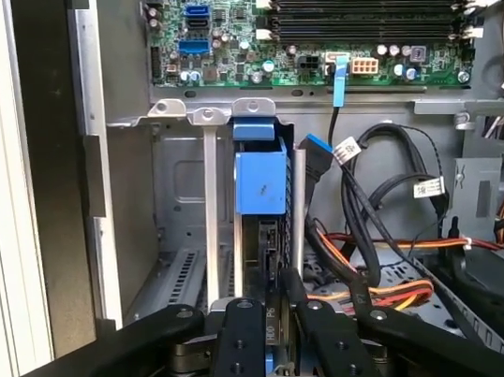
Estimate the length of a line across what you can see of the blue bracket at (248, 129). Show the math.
Physical span ≈ 1.6 cm
Edge pixels: (233, 129), (274, 129)
Span in pixels = 274 − 233 = 41 px
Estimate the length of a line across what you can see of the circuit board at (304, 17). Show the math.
Physical span ≈ 21.7 cm
Edge pixels: (147, 17), (442, 18)
Span in pixels = √((442 − 147)² + (18 − 17)²) = 295 px
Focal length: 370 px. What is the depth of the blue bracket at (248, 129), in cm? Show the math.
Distance = focal length × physical span / span in pixels = 370 × 1.6 / 41 = 14.4 cm
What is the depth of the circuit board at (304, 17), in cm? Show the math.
Distance = focal length × physical span / span in pixels = 370 × 21.7 / 295 = 27.2 cm
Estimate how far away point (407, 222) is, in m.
0.319
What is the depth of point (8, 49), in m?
0.297
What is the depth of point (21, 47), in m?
0.128
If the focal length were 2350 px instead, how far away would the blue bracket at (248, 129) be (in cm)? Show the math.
Distance = focal length × physical span / span in pixels = 2350 × 1.6 / 41 = 91.7 cm
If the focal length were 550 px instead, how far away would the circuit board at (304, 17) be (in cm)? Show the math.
Distance = focal length × physical span / span in pixels = 550 × 21.7 / 295 = 40.5 cm
